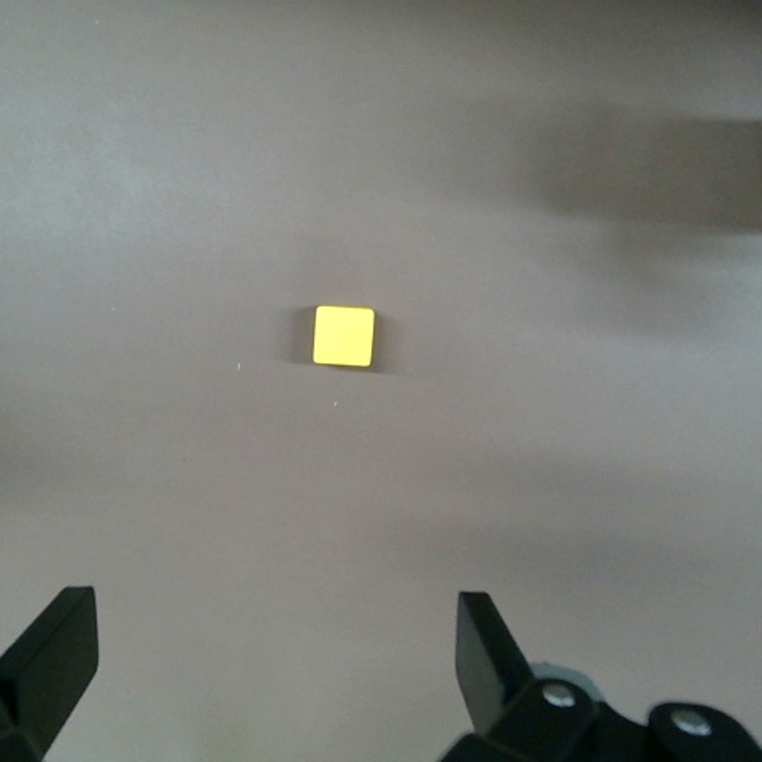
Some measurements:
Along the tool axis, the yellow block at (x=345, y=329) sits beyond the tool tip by 37.5 centimeters.
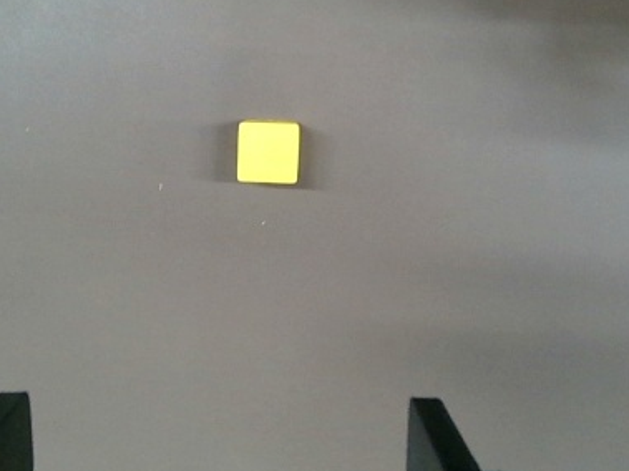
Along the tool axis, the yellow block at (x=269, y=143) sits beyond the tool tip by 37.0 centimeters.
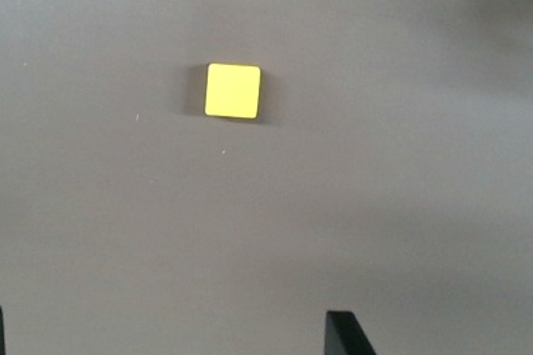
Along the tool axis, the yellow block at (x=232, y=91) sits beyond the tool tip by 36.9 centimeters.
